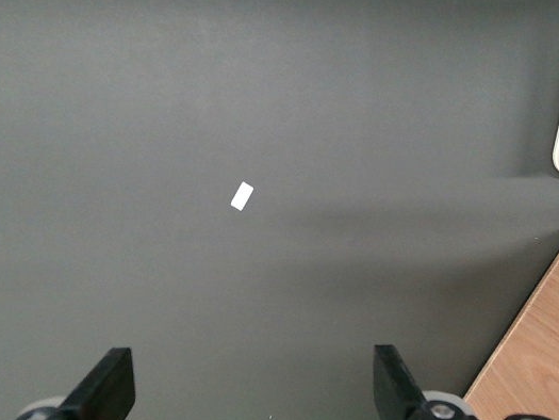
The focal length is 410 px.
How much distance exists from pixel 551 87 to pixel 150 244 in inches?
22.23

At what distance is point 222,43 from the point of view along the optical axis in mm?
515

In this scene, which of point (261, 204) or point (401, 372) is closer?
point (401, 372)

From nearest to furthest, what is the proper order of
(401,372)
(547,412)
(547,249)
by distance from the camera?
(401,372) → (547,412) → (547,249)

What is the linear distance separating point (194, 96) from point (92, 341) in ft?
1.301

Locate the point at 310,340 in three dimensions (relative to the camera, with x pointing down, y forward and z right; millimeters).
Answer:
(197, 620, 47)

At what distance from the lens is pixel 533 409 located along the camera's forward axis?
0.519 m

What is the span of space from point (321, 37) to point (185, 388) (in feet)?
1.792

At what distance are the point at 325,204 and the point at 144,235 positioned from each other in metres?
0.255

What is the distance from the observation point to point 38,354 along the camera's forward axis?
0.623 meters

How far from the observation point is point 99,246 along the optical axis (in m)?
0.581

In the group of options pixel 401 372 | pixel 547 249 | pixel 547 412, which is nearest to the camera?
pixel 401 372

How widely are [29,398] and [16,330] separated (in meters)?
0.128

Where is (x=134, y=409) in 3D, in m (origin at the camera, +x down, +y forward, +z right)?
(0.323, 0.660, -0.234)

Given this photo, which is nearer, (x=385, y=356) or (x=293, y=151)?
(x=385, y=356)

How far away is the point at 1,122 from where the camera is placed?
537mm

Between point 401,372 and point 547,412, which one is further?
point 547,412

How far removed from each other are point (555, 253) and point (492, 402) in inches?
9.07

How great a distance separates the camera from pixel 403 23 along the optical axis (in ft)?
1.665

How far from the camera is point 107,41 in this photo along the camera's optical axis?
20.23 inches

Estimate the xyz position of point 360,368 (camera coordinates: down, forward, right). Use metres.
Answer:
(0.247, 0.640, 0.126)

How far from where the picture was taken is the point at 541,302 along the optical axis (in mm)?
569

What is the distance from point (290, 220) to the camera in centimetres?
57.1
